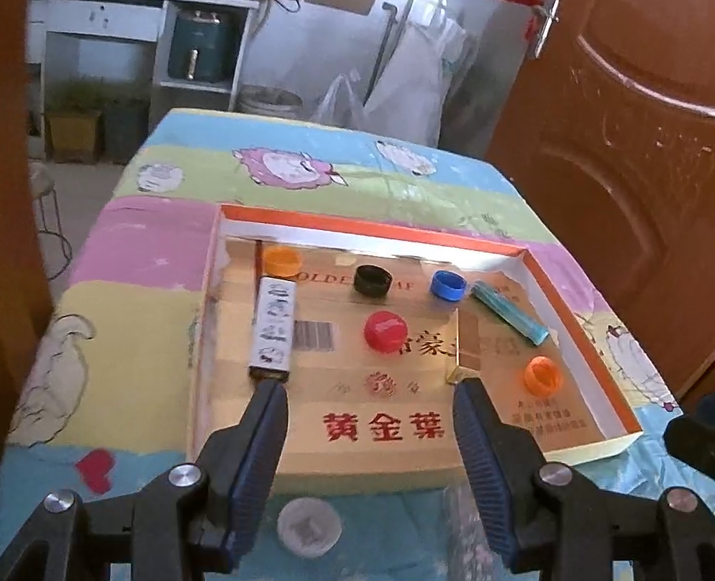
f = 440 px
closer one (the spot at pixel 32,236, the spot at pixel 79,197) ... The spot at pixel 32,236.
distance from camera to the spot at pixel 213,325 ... 27.8 cm.
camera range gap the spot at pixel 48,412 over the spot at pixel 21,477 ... 3.3 cm.
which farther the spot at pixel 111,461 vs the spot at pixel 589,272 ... The spot at pixel 589,272.
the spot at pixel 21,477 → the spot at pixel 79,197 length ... 157.4 cm.
